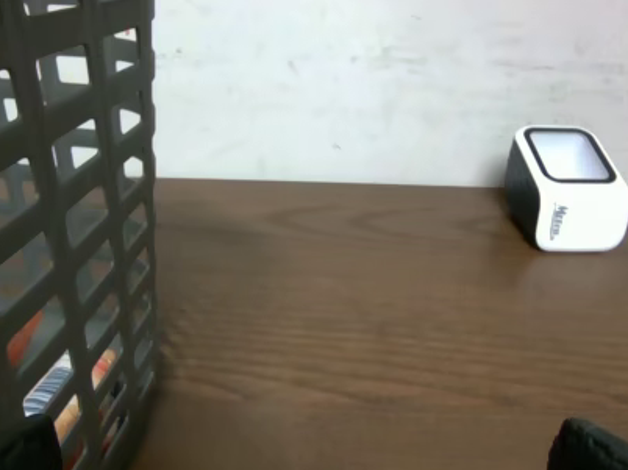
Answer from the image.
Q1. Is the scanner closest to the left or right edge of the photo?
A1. right

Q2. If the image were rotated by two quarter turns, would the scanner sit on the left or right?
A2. left

